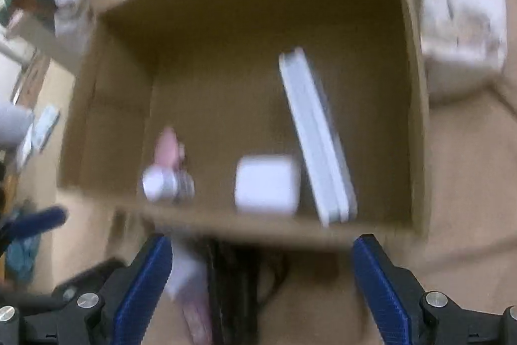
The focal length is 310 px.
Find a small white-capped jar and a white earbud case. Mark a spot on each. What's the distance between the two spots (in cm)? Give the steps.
Small white-capped jar: pixel (166, 185), depth ≈ 24.6 cm
White earbud case: pixel (267, 185), depth ≈ 23.6 cm
Offset across the image ≈ 8.4 cm
Depth offset = 24.6 - 23.6 = 1.0 cm
Straight-line distance = sqrt(offset across the image^2 + depth offset^2) = sqrt(8.4^2 + 1.0^2) = 8.5 cm
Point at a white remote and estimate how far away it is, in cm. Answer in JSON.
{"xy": [317, 133], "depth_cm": 20.0}
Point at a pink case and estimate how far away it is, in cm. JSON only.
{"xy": [170, 148], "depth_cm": 27.8}
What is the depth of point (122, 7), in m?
0.244
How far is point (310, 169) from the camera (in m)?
0.197
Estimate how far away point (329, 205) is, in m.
0.189
